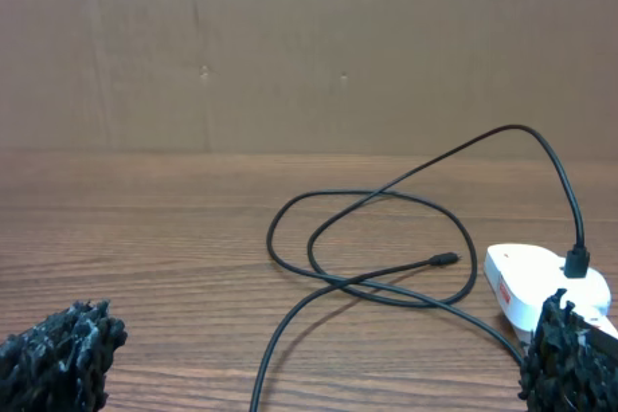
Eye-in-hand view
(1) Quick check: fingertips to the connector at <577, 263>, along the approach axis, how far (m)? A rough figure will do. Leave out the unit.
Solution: 0.17
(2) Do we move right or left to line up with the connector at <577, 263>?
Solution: right
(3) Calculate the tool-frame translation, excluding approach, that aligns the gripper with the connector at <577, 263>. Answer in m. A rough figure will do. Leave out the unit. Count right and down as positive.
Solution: [0.17, 0.11]
